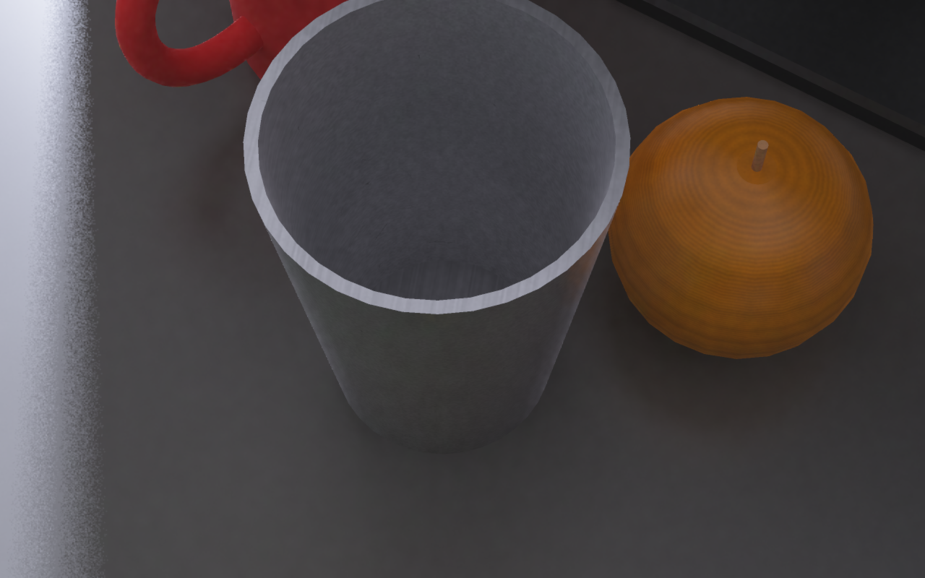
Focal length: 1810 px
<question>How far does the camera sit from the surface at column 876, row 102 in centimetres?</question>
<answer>49.1 cm</answer>
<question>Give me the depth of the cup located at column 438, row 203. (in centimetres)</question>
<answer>45.5 cm</answer>
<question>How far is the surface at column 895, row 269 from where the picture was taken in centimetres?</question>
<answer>47.9 cm</answer>
